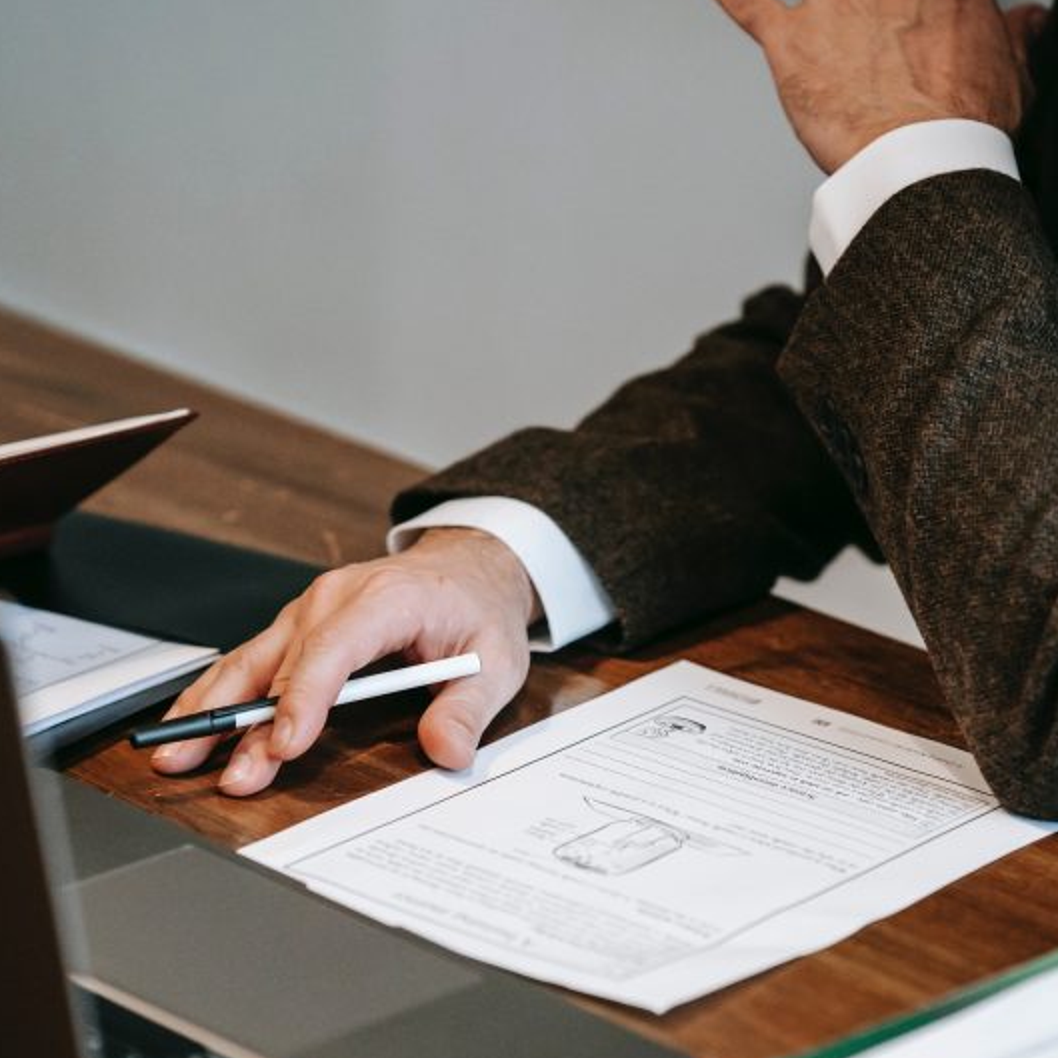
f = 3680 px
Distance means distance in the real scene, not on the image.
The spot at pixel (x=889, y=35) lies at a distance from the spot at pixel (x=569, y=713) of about 1.1ft.
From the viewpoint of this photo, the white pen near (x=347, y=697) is 4.8ft away.
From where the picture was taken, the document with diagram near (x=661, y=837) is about 4.5ft away.
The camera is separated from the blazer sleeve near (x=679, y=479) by 5.4ft.
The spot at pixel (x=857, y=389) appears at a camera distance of 4.9ft.
